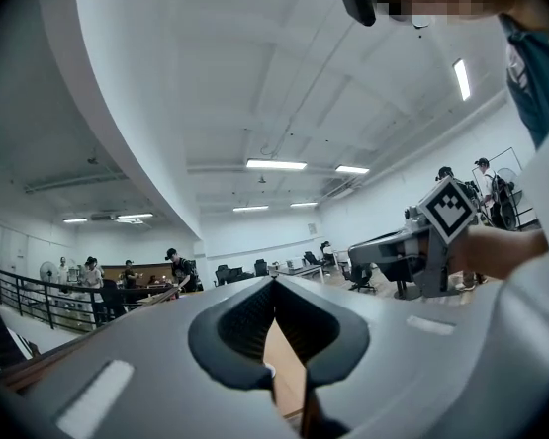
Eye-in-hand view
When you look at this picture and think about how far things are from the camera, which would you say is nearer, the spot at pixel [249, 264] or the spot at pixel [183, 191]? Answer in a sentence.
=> The spot at pixel [183, 191] is closer.
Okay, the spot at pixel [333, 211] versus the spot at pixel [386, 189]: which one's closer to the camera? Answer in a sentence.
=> The closer one is the spot at pixel [386, 189].
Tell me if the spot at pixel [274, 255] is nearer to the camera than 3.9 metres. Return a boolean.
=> false
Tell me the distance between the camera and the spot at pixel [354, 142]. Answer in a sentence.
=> It's 3.63 metres away.
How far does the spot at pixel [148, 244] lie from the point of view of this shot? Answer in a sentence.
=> The spot at pixel [148, 244] sits about 4.86 metres away.
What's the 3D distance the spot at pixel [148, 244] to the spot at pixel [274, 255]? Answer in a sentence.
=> I get 5.24 metres.
